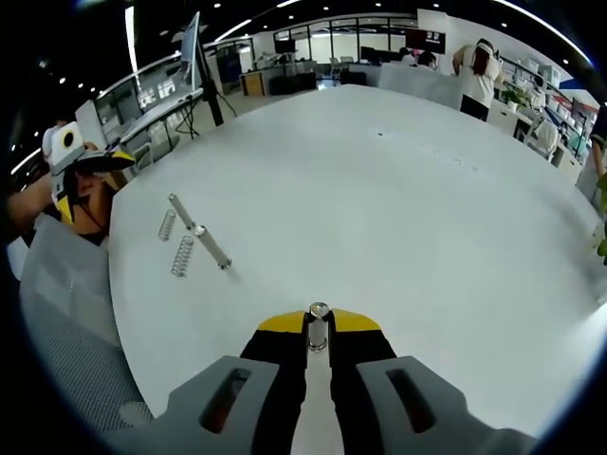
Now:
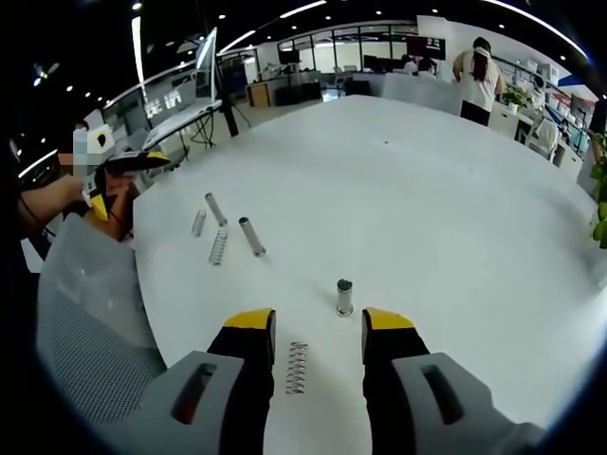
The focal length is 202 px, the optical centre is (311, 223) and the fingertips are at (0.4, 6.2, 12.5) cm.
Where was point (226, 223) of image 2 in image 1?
[193, 226]
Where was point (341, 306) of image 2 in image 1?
[313, 339]
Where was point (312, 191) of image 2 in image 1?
[293, 189]
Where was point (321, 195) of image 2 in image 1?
[304, 194]
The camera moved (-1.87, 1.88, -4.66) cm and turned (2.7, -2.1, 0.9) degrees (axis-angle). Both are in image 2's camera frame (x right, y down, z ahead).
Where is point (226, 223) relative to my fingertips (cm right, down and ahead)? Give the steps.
Match in image 1: (193, 226)
Lens distortion: too large to triangulate
Depth by eye ≈ 30.1 cm
Right of the camera ≈ -13.6 cm
Down from the camera ≈ 0.0 cm
Offset = (right, down, depth) − fingertips = (-13.6, 0.0, 30.1) − (0.4, 6.2, 12.5) = (-14.0, -6.2, 17.6) cm
Would the fingertips close on that exact spot? no
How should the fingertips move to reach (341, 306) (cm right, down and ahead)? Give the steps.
Match in image 1: (313, 339)
Lens distortion: too large to triangulate
Depth by eye ≈ 16.9 cm
Right of the camera ≈ 2.7 cm
Down from the camera ≈ 7.5 cm
Offset = (right, down, depth) − fingertips = (2.7, 7.5, 16.9) − (0.4, 6.2, 12.5) = (2.3, 1.3, 4.4) cm
Would the fingertips close on that exact spot? no
